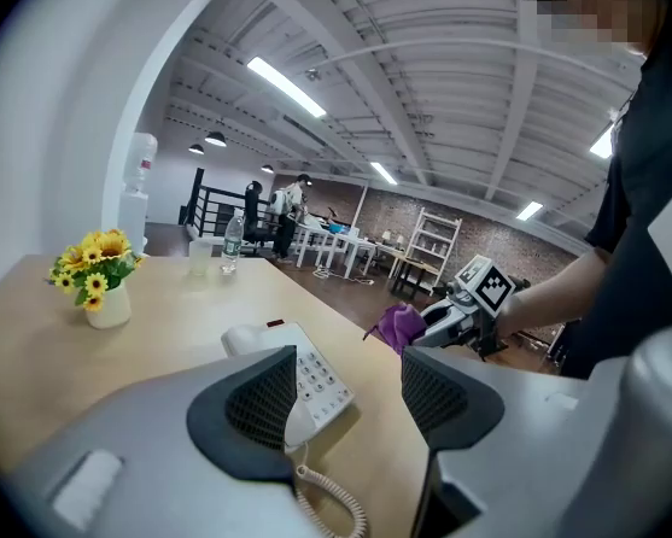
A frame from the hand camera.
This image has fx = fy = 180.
1. Report the depth value at the surface at (481, 250). Measure in m.
The z-distance from the camera to the surface at (481, 250) is 3.83 m.
2. Determine whether the surface at (465, 180) or the surface at (451, 249) is closer to the camera.
Comparing the surface at (465, 180) and the surface at (451, 249), the smaller distance from the camera belongs to the surface at (465, 180).
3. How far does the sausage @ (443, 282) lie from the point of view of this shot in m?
I don't see any sausage in this image.
4. Point to the cloth, then give the depth in m.
(397, 322), 0.27 m
5. Estimate the distance from the camera to the phone @ (323, 380). Measure in m.
In this image, the depth of the phone @ (323, 380) is roughly 0.30 m.
